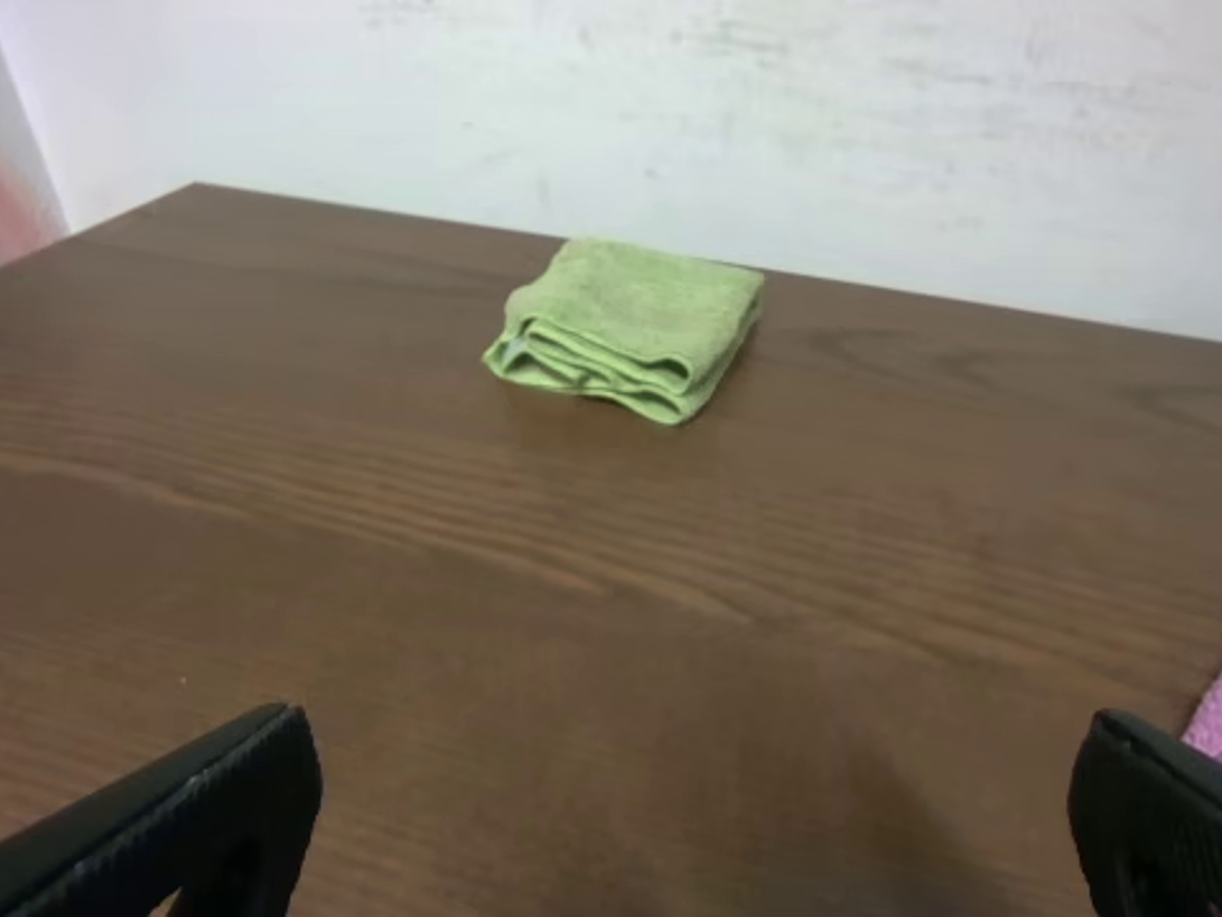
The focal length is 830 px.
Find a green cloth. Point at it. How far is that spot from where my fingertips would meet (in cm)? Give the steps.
Where the fingertips would meet: pixel (681, 753), depth: about 9.5 cm
Green cloth: pixel (635, 317), depth: about 46.9 cm
Forward = object depth - fingertip depth = 46.9 - 9.5 = 37.4 cm
Right of the fingertips: about -3.0 cm
Down from the fingertips: about -11.5 cm
Total distance = sqrt(forward^2 + right^2 + down^2) = sqrt(37.4^2 + (-3.0)^2 + (-11.5)^2) = 39.2 cm
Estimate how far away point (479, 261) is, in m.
0.592
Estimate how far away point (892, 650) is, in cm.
32.2
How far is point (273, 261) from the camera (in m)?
0.569
